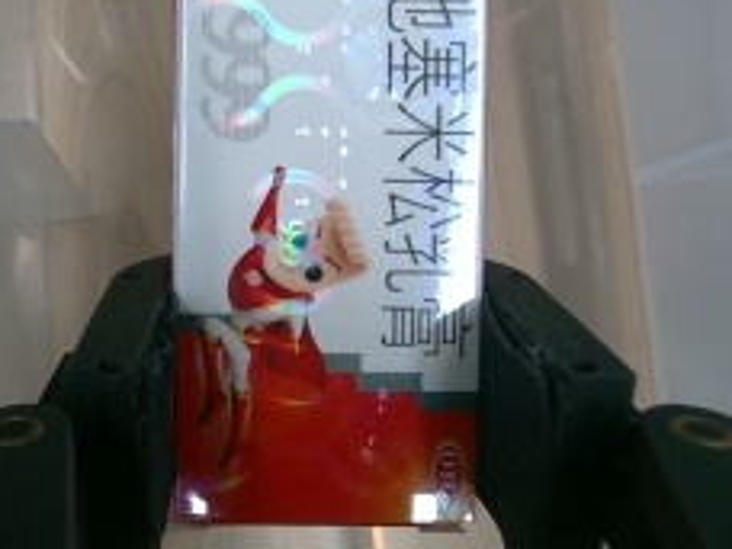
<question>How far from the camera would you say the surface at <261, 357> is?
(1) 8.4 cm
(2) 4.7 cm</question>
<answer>1</answer>
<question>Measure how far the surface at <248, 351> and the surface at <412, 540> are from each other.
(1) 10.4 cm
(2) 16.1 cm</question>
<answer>2</answer>
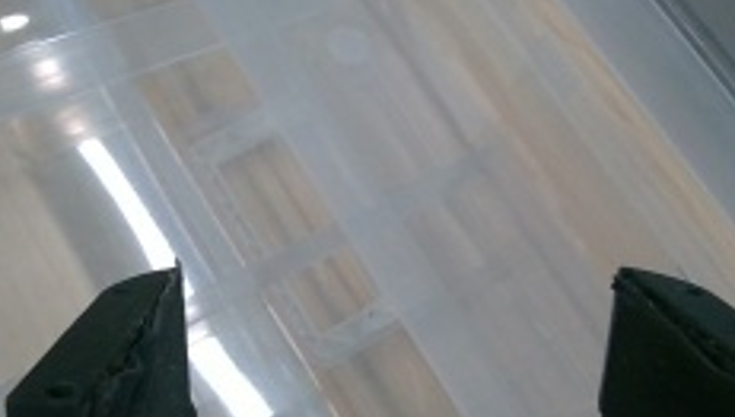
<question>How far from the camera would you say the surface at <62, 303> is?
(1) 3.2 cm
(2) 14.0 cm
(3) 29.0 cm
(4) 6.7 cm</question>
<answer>3</answer>
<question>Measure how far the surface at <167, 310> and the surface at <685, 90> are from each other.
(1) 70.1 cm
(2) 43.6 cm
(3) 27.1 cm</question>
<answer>2</answer>
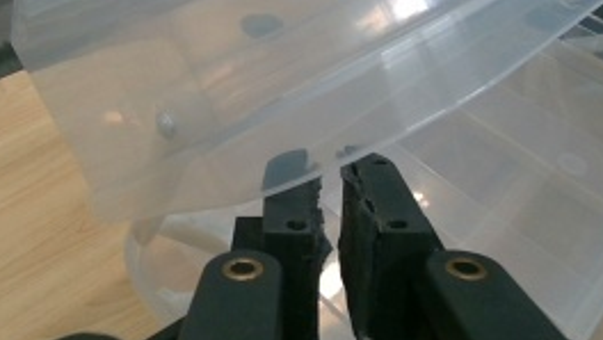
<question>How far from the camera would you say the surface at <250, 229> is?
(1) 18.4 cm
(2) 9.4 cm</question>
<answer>2</answer>
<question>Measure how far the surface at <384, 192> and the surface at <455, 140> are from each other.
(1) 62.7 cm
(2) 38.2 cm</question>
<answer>2</answer>
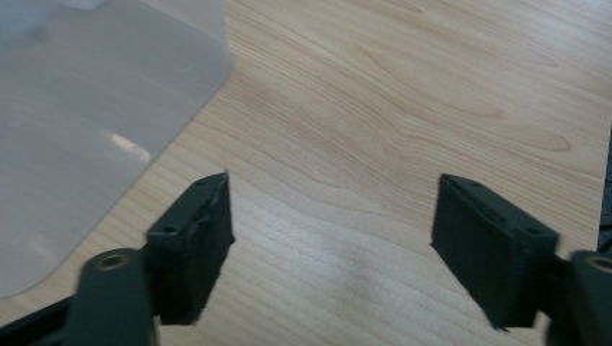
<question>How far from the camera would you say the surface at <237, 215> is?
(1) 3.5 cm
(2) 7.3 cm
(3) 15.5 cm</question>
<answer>3</answer>
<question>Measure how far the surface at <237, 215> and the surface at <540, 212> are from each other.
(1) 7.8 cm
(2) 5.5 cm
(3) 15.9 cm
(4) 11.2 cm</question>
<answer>3</answer>
